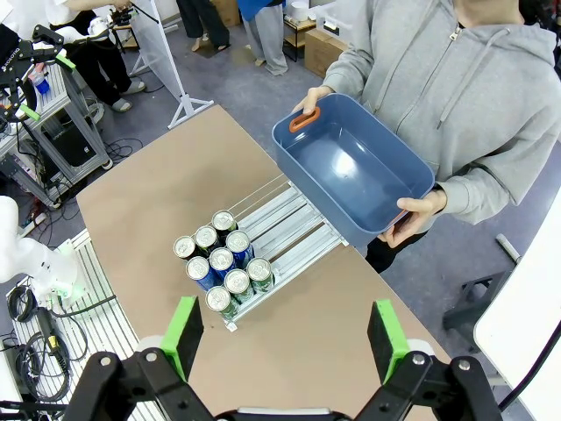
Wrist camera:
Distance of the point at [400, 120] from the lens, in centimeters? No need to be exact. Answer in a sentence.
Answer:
The distance between the lens and the point at [400, 120] is 59 centimeters.
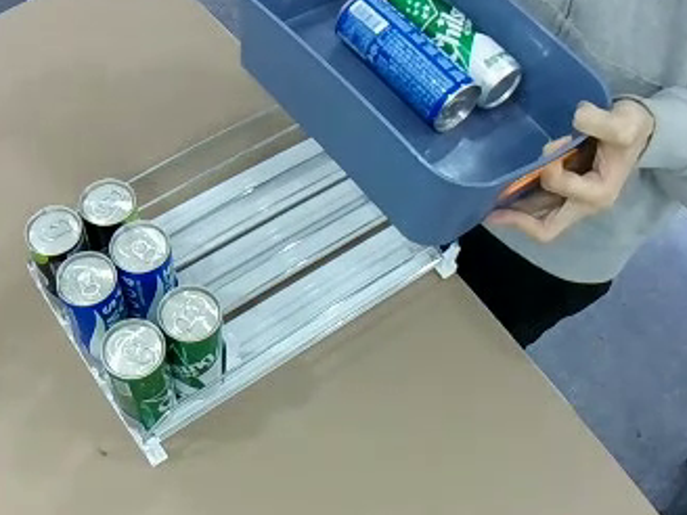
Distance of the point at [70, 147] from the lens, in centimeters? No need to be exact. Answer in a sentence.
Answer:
The distance between the lens and the point at [70, 147] is 83 centimeters.
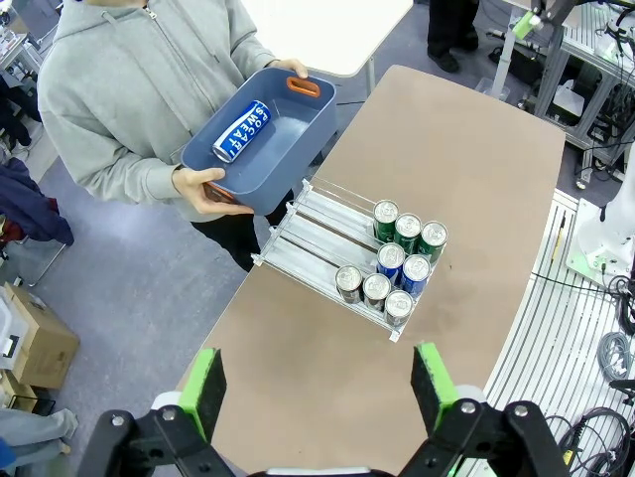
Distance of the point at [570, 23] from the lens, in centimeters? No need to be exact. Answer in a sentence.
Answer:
The distance between the lens and the point at [570, 23] is 106 centimeters.
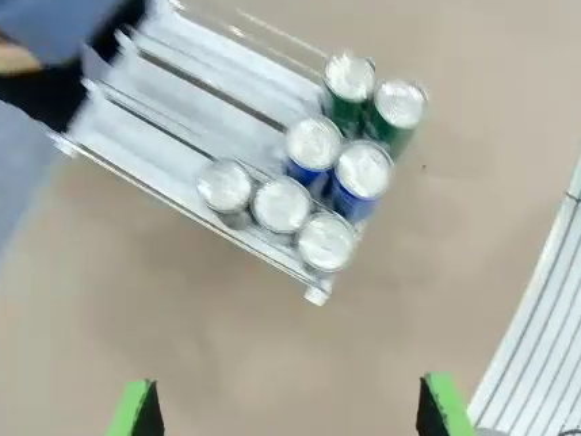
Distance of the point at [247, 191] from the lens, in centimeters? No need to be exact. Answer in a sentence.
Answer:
The distance between the lens and the point at [247, 191] is 45 centimeters.
